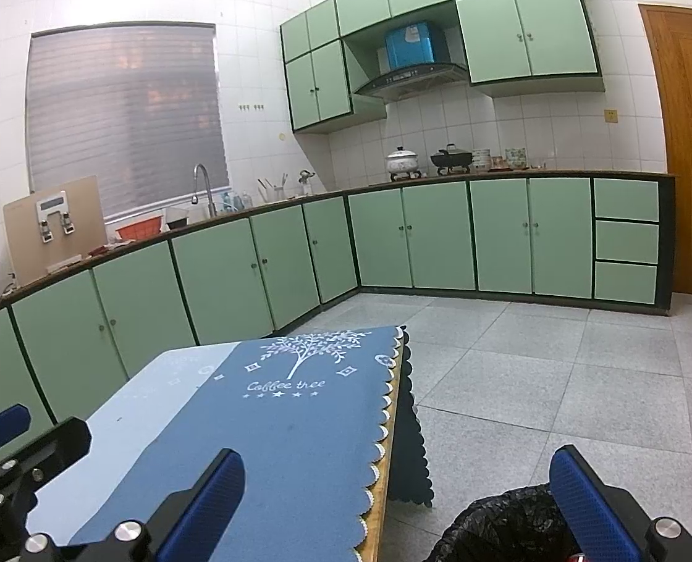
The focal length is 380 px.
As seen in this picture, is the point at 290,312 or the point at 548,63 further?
the point at 290,312

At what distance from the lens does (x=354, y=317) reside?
94.03 inches

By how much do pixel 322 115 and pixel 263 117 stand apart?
1.530 feet

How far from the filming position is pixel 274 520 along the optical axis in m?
0.295

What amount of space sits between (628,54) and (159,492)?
9.713 ft

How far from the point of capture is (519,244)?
2022 millimetres

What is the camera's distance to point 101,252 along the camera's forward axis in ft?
4.916

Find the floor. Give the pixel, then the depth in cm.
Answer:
[612, 389], 109.8 cm

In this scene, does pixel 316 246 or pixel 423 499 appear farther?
pixel 316 246

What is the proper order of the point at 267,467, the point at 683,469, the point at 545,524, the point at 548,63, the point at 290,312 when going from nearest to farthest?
the point at 267,467
the point at 545,524
the point at 683,469
the point at 548,63
the point at 290,312

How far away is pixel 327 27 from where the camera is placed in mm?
2506

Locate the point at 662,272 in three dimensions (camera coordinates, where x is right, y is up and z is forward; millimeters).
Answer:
(1652, 120, 1497)

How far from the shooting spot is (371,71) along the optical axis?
9.009 ft

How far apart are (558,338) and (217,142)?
2.484 m

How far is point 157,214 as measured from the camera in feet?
7.204

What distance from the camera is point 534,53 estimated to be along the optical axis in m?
1.705

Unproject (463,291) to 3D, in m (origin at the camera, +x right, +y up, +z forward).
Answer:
(0.749, -0.056, 2.349)

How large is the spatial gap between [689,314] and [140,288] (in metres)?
2.916
